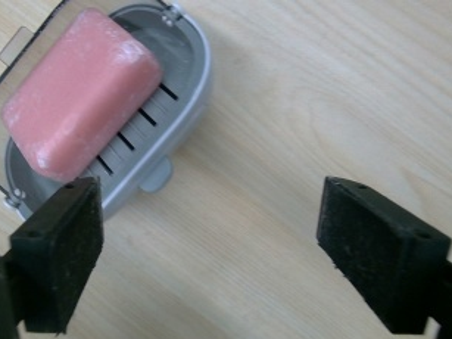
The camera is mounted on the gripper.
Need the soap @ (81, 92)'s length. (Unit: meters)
I'd put the soap @ (81, 92) at 0.075 m.

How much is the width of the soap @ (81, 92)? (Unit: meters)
I'd put it at 0.050 m.

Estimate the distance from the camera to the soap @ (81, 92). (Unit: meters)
Estimated at 0.145 m.

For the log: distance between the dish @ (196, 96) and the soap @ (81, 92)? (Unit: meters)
Around 0.054 m.

